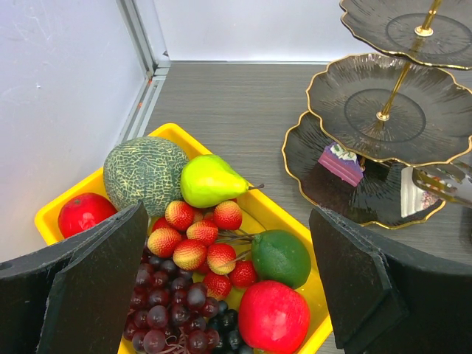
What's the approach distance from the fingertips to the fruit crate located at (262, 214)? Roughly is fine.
0.13 m
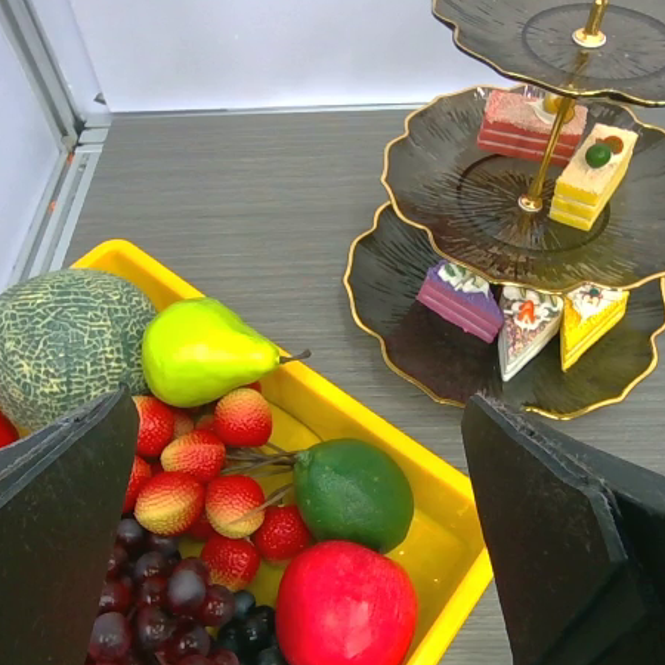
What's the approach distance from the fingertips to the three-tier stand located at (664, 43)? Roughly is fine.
0.21 m
